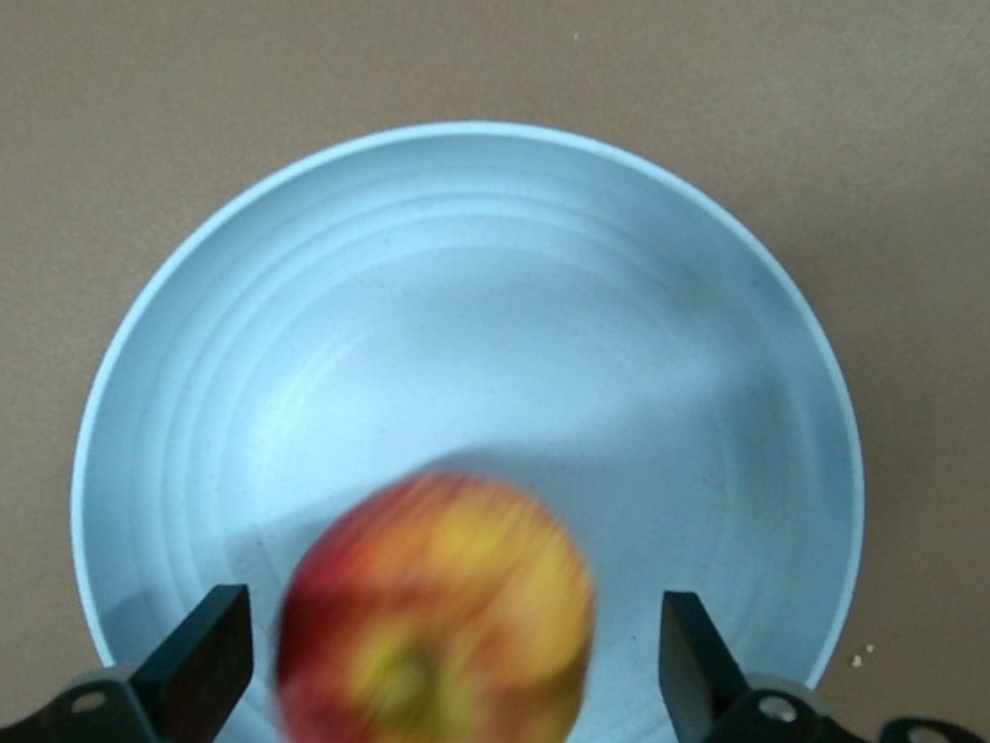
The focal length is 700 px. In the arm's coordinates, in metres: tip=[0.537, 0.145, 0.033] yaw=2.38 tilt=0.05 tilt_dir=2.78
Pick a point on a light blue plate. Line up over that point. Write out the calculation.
Light blue plate: pixel (502, 299)
Where the gripper would land: (458, 631)
Offset right in the image ≈ 0.013 m
Offset up in the image ≈ 0.079 m
Image right, in the arm's axes = (cos(yaw), sin(yaw)) = (cos(2.38), sin(2.38)) = (-0.724, 0.690)
Image up, in the arm's axes = (-sin(yaw), cos(yaw)) = (-0.690, -0.724)
Move = offset right · image right + offset up · image up = 0.013 · (-0.724, 0.690) + 0.079 · (-0.690, -0.724) = (-0.064, -0.048) m
New position = tip + move = (0.537, 0.145) + (-0.064, -0.048) = (0.473, 0.097) m
Length of the move = √((-0.064)² + (-0.048)²) = 0.080 m
Already lined up (within 0.02 m)? 0.080 ≥ 0.02, so no
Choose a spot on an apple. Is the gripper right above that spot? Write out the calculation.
Apple: pixel (437, 613)
Where the gripper would land: (458, 631)
Offset right in the image ≈ -0.003 m
Offset up in the image ≈ 0.015 m
Image right, in the arm's axes = (cos(yaw), sin(yaw)) = (cos(2.38), sin(2.38)) = (-0.724, 0.690)
Image up, in the arm's axes = (-sin(yaw), cos(yaw)) = (-0.690, -0.724)
Move = offset right · image right + offset up · image up = -0.003 · (-0.724, 0.690) + 0.015 · (-0.690, -0.724) = (-0.008, -0.013) m
New position = tip + move = (0.537, 0.145) + (-0.008, -0.013) = (0.529, 0.132) m
Length of the move = √((-0.008)² + (-0.013)²) = 0.015 m
Lined up (within 0.02 m)? 0.015 < 0.02, so yes
